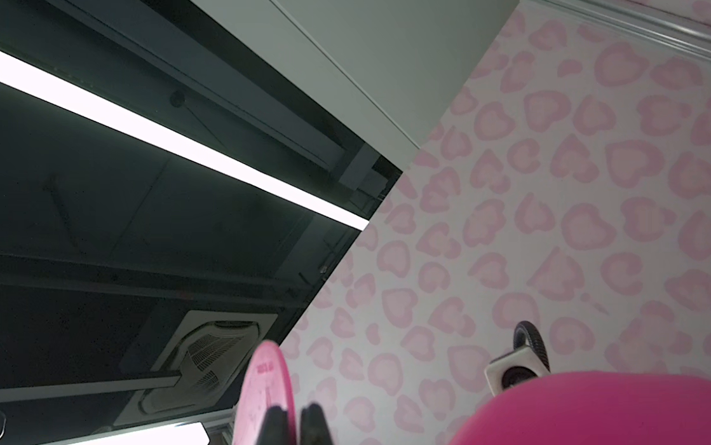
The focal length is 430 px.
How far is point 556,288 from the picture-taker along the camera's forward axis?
2.470 ft

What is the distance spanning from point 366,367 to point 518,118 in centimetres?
51.9

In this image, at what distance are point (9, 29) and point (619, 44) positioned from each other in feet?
7.243

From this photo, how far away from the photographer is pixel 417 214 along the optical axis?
0.874 meters

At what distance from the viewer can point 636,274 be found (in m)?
0.712

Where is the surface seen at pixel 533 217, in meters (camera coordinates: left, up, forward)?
(-0.292, 0.011, 0.783)

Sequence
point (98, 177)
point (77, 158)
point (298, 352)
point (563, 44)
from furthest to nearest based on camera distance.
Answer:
point (98, 177) > point (77, 158) > point (298, 352) > point (563, 44)

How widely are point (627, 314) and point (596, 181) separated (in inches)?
7.57

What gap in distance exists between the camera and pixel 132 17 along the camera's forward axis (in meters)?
1.750

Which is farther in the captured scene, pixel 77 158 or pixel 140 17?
pixel 77 158

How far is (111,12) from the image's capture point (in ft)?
5.506

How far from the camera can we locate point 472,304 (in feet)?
2.638

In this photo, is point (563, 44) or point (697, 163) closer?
point (697, 163)

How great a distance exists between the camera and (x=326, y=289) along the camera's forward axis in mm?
929

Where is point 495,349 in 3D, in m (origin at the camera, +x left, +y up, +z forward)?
(-0.224, -0.195, 0.776)

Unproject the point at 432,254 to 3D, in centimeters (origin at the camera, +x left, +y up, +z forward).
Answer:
(-13.7, -5.4, 84.8)

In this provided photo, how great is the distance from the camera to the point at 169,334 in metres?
2.609

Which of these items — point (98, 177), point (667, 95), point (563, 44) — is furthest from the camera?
point (98, 177)

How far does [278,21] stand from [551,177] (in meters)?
1.413

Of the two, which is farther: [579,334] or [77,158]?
[77,158]

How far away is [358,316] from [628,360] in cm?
42.8

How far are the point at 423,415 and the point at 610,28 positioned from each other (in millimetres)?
695

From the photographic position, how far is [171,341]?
259.6 cm
